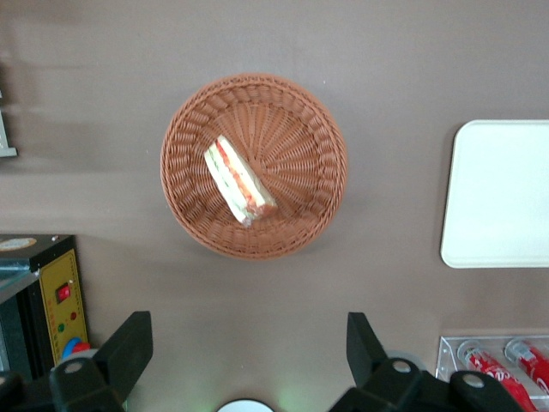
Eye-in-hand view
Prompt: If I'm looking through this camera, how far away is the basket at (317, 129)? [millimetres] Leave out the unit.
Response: 531

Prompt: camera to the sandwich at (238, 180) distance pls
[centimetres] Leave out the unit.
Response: 48.9

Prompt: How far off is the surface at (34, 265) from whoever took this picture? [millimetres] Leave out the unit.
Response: 491

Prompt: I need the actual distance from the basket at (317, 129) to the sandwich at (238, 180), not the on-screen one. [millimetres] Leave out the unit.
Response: 154

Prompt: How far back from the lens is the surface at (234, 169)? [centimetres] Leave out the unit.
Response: 50.1

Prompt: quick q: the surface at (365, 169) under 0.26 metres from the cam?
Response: No.

